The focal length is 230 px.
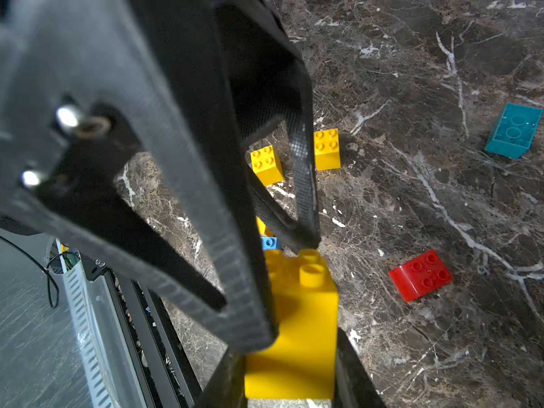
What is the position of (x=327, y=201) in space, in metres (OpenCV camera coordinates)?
(0.074, -0.003, 0.296)

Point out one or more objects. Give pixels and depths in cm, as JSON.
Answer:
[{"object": "yellow brick", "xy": [301, 318], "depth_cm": 7.5}]

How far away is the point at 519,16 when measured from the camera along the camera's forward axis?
0.29 m

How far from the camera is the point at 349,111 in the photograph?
0.33 metres

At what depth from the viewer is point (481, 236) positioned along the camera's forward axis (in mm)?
227

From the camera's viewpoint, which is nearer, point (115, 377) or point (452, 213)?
point (452, 213)

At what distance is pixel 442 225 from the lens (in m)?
0.24

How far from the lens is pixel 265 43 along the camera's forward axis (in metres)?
0.08

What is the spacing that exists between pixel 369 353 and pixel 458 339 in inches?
3.36

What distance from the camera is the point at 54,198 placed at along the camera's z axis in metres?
0.06

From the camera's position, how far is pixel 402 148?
0.29m

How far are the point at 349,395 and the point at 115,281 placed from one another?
1.368 ft

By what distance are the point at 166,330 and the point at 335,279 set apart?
0.24 m

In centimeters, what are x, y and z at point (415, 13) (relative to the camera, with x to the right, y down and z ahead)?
(22.4, -27.6, 34.7)

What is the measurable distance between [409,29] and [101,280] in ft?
1.96

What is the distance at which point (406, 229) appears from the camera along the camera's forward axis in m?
0.25

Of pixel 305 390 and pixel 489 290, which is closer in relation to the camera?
pixel 305 390

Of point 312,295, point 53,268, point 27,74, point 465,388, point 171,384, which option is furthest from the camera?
point 53,268
